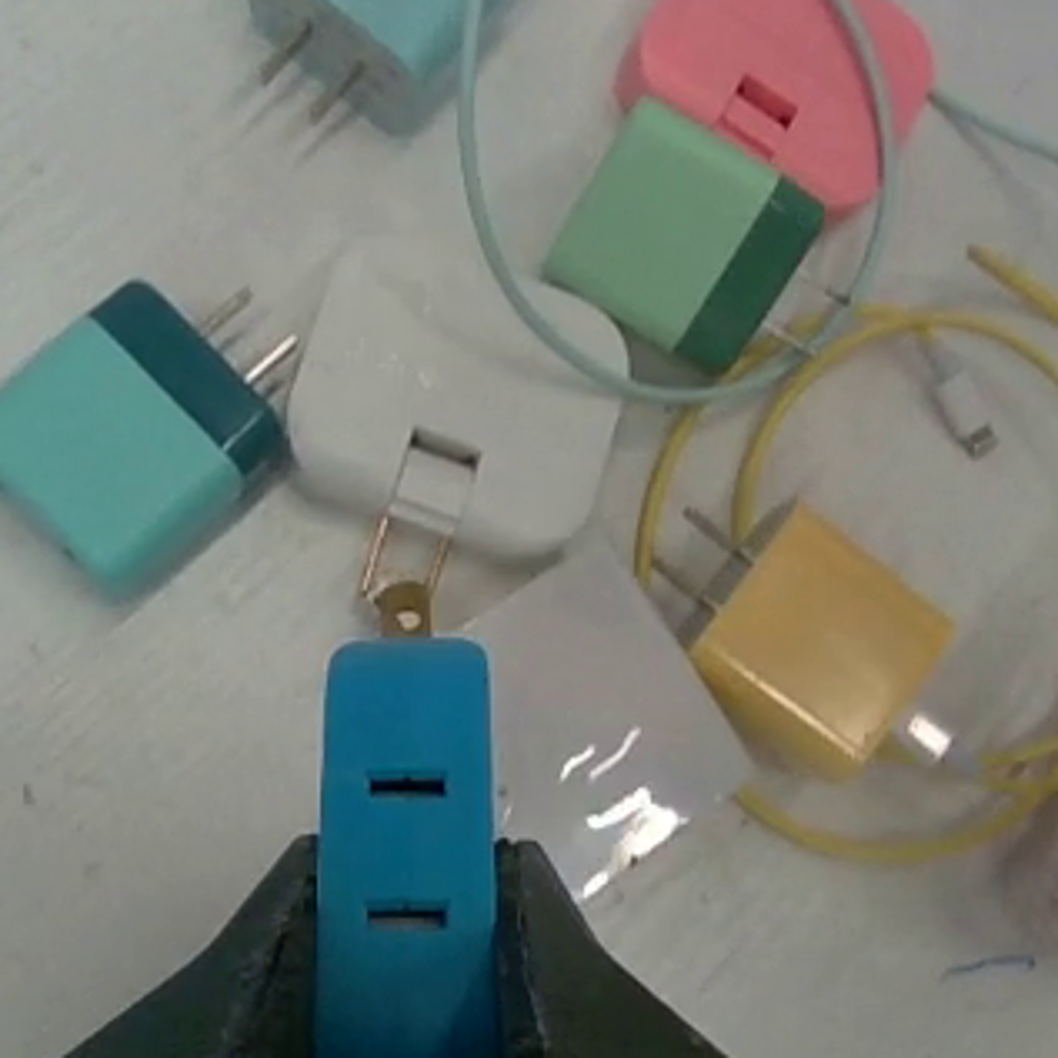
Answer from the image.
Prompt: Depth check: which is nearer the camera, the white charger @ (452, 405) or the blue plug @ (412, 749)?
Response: The blue plug.

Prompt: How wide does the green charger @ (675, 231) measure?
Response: Roughly 44 mm.

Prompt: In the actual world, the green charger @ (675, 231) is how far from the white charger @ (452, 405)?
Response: Roughly 57 mm.

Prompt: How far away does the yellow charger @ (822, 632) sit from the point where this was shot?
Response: Roughly 257 mm.

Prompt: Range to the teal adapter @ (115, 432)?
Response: Roughly 232 mm.

